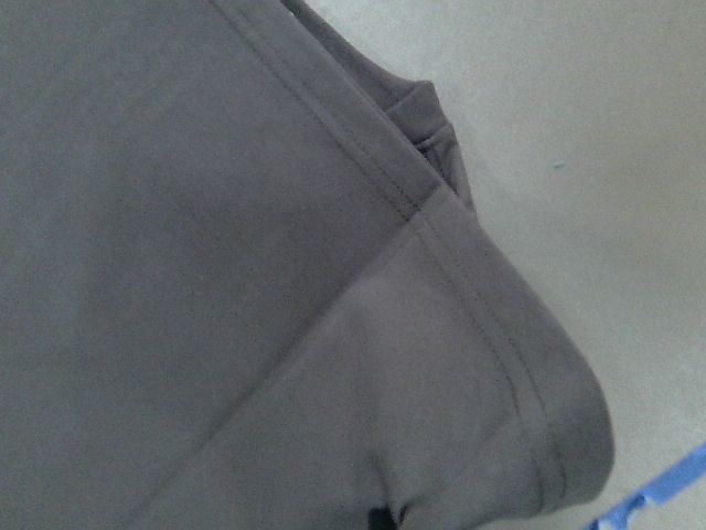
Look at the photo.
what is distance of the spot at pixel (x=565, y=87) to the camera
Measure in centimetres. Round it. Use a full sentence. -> In this image, the depth of the spot at pixel (x=565, y=87) is roughly 20 cm.
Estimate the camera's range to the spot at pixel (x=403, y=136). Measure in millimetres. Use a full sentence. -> The spot at pixel (x=403, y=136) appears at a camera distance of 204 mm.
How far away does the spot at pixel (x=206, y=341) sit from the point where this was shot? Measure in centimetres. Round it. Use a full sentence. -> Looking through the camera, the spot at pixel (x=206, y=341) is about 22 cm away.
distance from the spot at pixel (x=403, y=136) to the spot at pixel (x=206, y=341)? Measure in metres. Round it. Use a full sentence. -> The spot at pixel (x=206, y=341) lies at a distance from the spot at pixel (x=403, y=136) of about 0.12 m.
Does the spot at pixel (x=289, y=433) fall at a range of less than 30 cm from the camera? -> Yes
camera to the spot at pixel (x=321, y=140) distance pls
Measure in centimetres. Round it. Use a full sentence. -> Looking through the camera, the spot at pixel (x=321, y=140) is about 21 cm away.
